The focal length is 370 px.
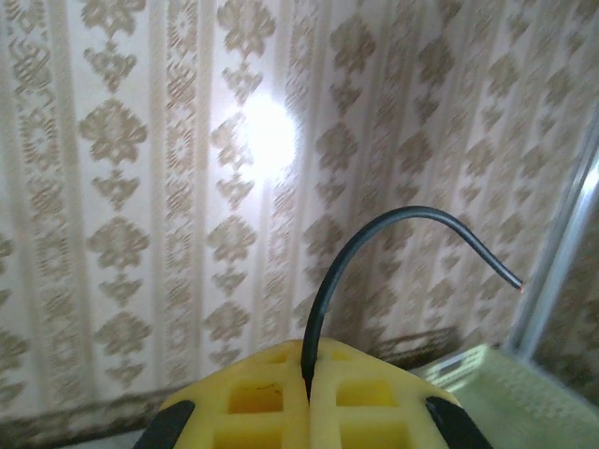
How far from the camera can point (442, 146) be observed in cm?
59.2

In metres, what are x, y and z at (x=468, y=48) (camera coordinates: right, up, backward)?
(0.251, 0.268, -0.546)

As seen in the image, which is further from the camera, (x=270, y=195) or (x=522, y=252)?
(x=522, y=252)

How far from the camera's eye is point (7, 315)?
43.0cm

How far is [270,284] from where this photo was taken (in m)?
0.558

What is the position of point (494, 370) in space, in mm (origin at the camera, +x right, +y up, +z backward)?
(370, -281, -695)

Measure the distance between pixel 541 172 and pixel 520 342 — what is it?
1.369ft

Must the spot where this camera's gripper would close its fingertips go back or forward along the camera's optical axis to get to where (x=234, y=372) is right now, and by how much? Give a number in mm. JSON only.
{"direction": "back", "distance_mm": 19}

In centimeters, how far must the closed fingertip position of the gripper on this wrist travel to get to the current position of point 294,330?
53.3

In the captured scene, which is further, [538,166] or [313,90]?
[538,166]

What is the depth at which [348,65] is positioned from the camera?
485 mm

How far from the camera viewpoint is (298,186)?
518mm

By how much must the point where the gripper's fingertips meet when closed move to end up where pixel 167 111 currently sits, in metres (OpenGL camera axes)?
(-0.159, 0.166, -0.327)

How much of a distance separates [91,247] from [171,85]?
0.711 ft

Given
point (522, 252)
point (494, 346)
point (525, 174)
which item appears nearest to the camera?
point (525, 174)

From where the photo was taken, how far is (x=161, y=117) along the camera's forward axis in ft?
1.378

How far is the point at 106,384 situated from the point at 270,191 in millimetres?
359

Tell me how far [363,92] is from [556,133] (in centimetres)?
43.1

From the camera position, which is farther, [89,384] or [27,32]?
[89,384]

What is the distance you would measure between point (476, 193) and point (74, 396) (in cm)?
71.5

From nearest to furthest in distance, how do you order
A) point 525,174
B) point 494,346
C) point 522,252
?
point 525,174
point 522,252
point 494,346

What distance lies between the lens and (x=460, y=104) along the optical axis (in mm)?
576

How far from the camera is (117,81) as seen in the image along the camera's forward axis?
0.391 meters

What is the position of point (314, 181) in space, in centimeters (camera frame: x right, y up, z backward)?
(1.8, 6.3, -52.6)

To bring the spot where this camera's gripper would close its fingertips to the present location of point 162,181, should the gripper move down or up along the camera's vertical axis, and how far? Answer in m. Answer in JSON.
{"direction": "up", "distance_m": 0.087}

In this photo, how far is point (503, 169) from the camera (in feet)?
2.174

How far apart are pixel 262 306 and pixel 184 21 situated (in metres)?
0.394
